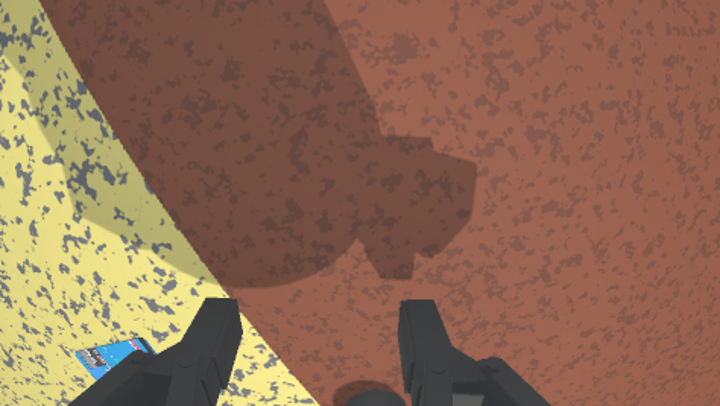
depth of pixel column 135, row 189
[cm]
13.6 cm
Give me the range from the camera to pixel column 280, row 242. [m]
0.145 m
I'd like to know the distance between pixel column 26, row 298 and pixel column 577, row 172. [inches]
9.8 in
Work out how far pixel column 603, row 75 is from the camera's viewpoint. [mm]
119 mm
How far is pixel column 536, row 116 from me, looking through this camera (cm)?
12.5 cm
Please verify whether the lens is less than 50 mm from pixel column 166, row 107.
nope
